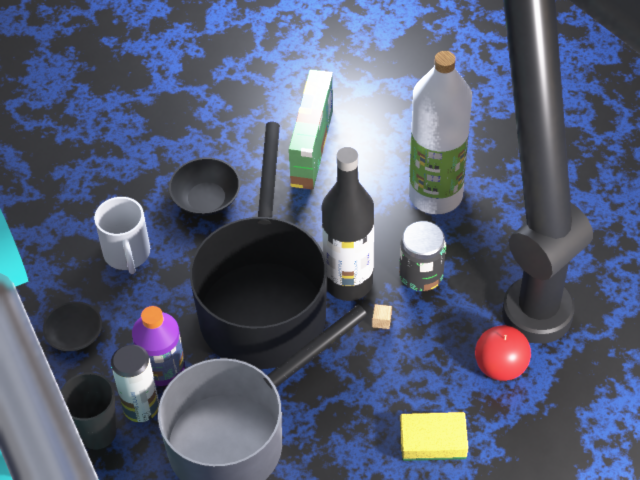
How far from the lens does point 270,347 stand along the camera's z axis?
6.771ft

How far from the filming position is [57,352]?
213.7 cm

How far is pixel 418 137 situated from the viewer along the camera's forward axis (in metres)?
2.153

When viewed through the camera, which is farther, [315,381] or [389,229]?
[389,229]

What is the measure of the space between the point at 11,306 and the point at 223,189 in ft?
2.779

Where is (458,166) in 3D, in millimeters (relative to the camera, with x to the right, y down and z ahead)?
(214, -113, 2198)

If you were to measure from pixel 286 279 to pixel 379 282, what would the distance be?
0.144 metres

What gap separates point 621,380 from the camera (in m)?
2.086

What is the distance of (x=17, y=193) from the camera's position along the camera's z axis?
232.2 cm

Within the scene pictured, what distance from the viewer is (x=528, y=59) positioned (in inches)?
68.85

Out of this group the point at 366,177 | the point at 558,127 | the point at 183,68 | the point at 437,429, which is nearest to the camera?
the point at 558,127

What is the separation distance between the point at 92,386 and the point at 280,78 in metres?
0.710

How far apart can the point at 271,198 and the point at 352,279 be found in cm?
17.4

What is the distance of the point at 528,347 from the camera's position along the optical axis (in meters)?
2.059

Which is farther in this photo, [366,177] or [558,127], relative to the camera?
[366,177]

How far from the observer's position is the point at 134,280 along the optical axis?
2.213 metres

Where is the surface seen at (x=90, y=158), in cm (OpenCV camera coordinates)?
(-38.1, -13.5, 236.3)

